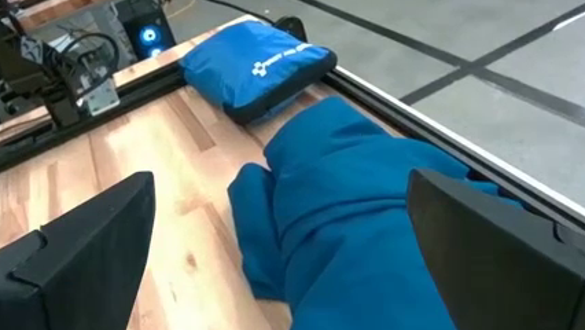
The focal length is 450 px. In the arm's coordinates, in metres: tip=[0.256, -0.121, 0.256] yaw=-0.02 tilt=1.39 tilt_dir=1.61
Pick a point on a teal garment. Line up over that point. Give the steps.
Teal garment: at (389, 217)
Going straight down, the gripper lands: below the image
Error right in the image: about 0.040 m
Error up in the image: about 0.165 m
Image right, in the arm's axes = (cos(yaw), sin(yaw)) = (cos(-0.02), sin(-0.02)) = (1.000, -0.020)
Image up, in the arm's axes = (-sin(yaw), cos(yaw)) = (0.020, 1.000)
Move = error right * image right + error up * image up = 0.040 * (1.000, -0.020) + 0.165 * (0.020, 1.000) = (0.043, 0.164) m
Target = tip + move = (0.256, -0.121) + (0.043, 0.164) = (0.299, 0.043) m
Length of the move = sqrt(0.043^2 + 0.164^2) = 0.170 m
Lined up before the move (within 0.02 m)? 0.170 >= 0.02, so no
